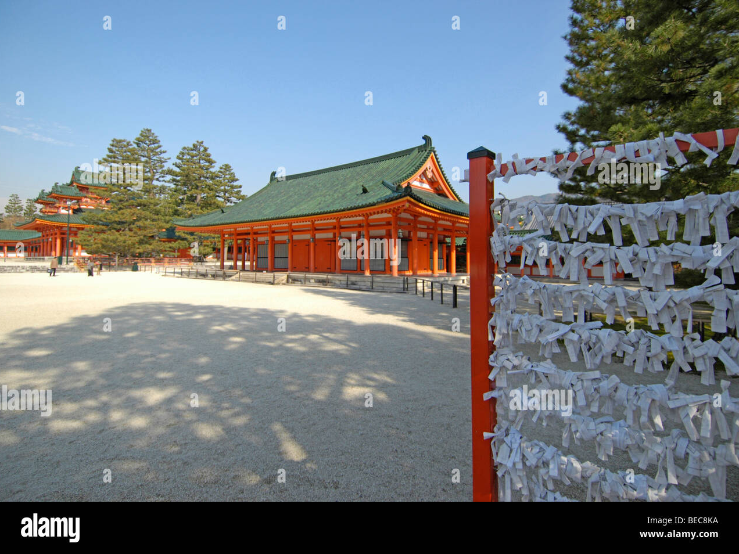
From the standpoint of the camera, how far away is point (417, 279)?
49.1 ft

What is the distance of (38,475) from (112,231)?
37945 millimetres

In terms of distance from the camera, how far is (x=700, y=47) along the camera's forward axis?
204 inches

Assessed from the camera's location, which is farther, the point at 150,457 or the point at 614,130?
the point at 614,130

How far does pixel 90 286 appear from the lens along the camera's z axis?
52.8 feet

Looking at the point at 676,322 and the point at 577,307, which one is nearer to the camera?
the point at 676,322

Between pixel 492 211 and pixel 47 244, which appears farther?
pixel 47 244

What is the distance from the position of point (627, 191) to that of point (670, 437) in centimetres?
721

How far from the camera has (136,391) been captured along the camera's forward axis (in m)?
3.93

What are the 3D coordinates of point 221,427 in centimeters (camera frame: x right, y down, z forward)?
(-136, 137, 315)

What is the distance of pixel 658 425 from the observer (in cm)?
138

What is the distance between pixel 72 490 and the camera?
7.51 ft

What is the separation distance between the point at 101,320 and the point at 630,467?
9.65 m

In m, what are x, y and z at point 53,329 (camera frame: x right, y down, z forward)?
(-6.27, 1.04, 6.84)

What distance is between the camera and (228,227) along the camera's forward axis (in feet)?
82.1

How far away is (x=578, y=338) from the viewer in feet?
5.02

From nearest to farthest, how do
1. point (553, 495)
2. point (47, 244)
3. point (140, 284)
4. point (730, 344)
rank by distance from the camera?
point (730, 344) → point (553, 495) → point (140, 284) → point (47, 244)

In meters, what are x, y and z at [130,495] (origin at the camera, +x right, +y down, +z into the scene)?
(-1.56, 1.42, 2.25)

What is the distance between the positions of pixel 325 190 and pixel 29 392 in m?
20.8

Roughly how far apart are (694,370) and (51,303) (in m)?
15.2

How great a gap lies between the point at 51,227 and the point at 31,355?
45.6m

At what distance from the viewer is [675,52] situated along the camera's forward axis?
529 cm

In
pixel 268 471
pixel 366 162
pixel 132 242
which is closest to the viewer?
pixel 268 471
